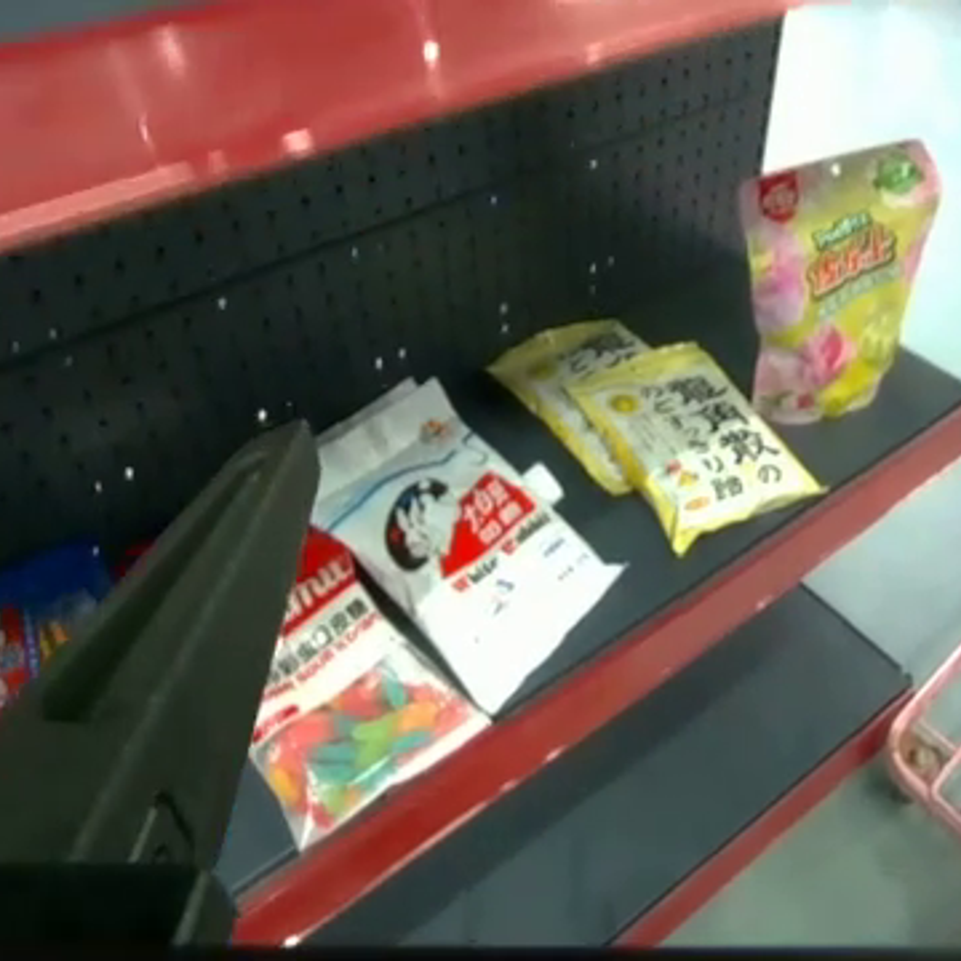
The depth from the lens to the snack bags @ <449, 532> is 58.3 cm.
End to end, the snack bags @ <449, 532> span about 21.9 cm.
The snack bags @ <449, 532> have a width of 12.2 cm.
